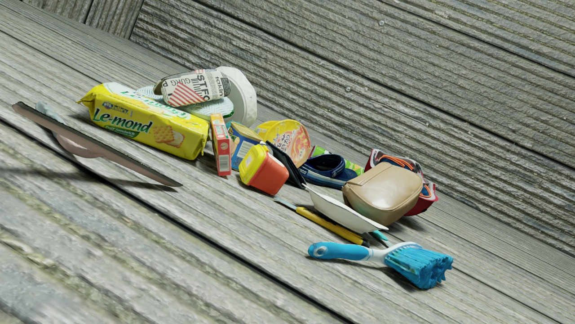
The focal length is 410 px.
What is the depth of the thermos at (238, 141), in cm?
105.1
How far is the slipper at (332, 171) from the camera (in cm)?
119.7
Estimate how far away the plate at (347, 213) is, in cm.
82.8
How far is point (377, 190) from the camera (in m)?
0.979
